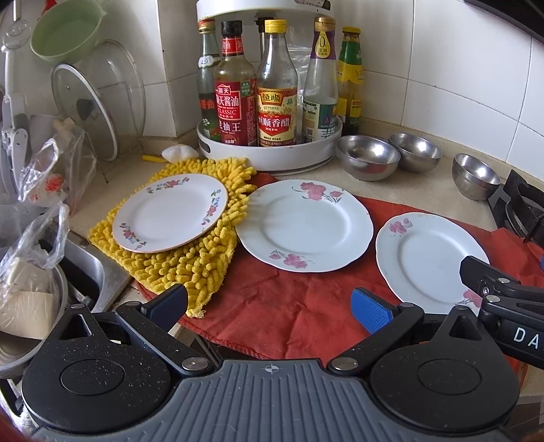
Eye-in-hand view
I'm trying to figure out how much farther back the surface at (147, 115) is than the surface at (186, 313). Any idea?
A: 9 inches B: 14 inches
A
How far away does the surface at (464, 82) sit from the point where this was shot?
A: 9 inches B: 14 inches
B
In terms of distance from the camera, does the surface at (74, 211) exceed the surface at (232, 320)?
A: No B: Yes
B
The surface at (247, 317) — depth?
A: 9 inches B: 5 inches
A
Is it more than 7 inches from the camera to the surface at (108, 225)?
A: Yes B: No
A
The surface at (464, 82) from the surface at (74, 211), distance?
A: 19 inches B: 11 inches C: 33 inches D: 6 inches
C
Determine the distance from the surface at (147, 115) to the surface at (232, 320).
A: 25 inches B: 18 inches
B
